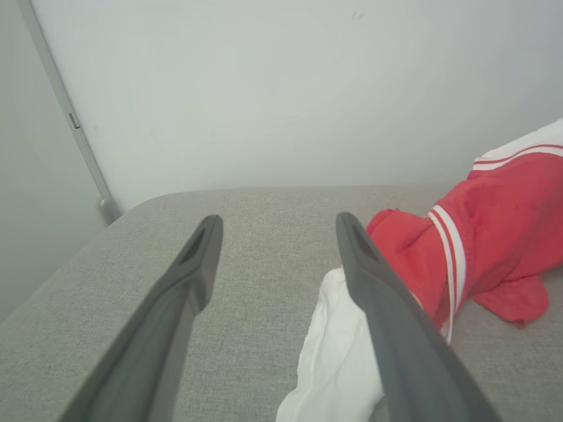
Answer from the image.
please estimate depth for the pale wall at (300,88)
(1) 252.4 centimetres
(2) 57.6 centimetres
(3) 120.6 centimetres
(2) 57.6 centimetres

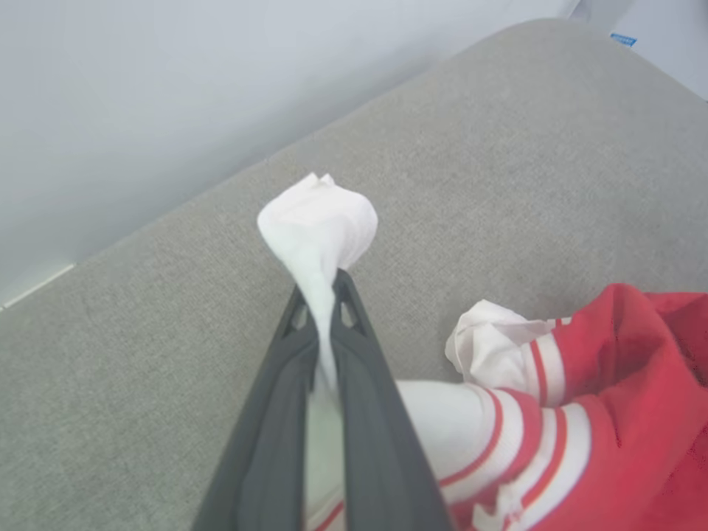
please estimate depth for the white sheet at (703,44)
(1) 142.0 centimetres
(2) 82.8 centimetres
(2) 82.8 centimetres

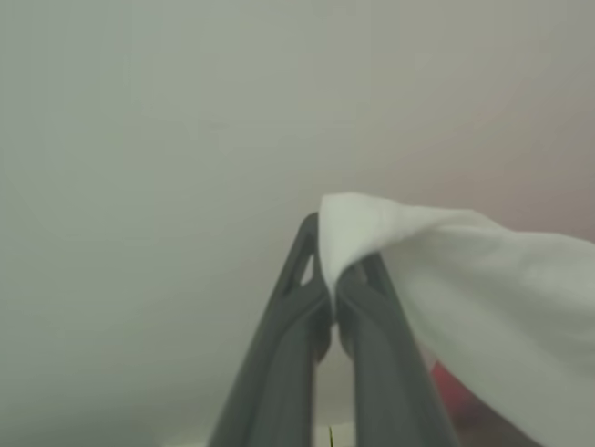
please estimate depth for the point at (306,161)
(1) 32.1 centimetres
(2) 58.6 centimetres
(1) 32.1 centimetres

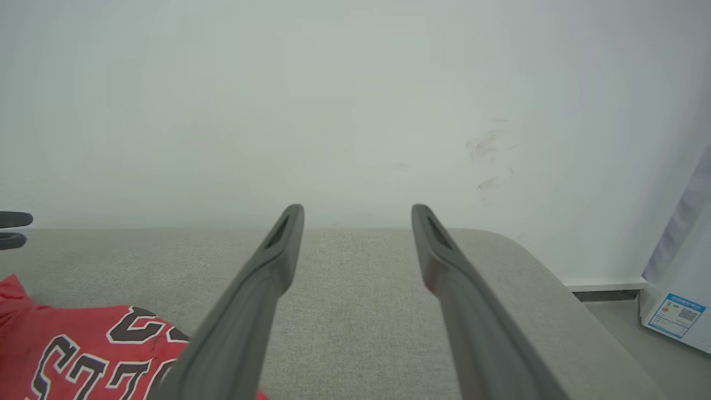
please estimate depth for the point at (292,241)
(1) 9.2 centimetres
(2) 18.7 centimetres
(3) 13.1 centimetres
(1) 9.2 centimetres

